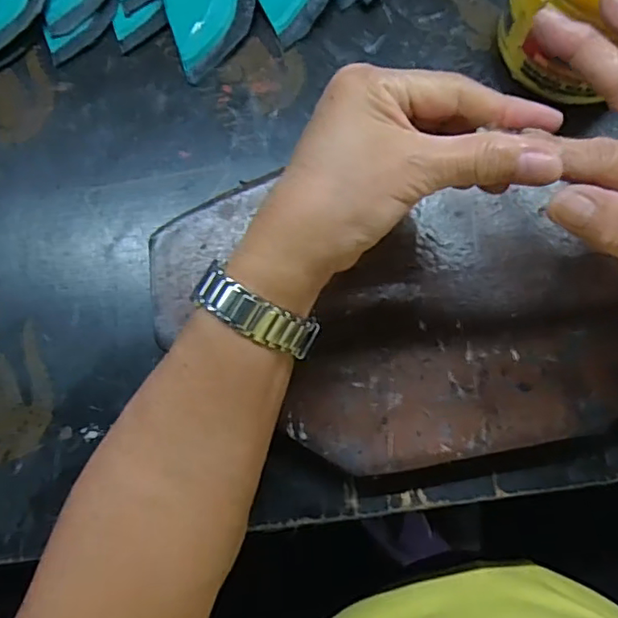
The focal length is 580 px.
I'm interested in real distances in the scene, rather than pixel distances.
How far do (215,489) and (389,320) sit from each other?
13.0cm

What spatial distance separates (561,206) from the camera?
221 mm

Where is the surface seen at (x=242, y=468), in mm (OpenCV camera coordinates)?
(-29, 69, 257)

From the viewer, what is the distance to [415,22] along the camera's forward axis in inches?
15.12

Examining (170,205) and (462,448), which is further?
(170,205)

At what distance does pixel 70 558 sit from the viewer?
0.251 m

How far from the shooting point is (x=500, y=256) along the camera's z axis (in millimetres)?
325

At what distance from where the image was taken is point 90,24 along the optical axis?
380 mm

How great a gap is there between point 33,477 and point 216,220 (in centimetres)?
17.0

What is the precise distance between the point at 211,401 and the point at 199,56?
242mm

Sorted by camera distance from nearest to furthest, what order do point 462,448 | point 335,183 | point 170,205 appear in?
point 335,183 < point 462,448 < point 170,205

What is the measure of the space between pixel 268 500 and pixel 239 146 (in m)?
0.211

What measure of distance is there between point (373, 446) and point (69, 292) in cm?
19.7

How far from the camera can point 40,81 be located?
37.3 centimetres

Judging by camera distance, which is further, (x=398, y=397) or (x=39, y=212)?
(x=39, y=212)

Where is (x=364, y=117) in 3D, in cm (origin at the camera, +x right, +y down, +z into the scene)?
(2.2, -7.7, 23.1)

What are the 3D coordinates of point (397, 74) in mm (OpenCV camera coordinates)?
(36, -97, 237)

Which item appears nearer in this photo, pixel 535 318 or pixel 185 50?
pixel 535 318

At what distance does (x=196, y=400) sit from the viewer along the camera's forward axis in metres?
0.244

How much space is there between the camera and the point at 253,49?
14.90 inches

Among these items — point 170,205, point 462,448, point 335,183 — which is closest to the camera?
point 335,183

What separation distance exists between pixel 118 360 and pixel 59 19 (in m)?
0.235

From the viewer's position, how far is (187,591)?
253 mm
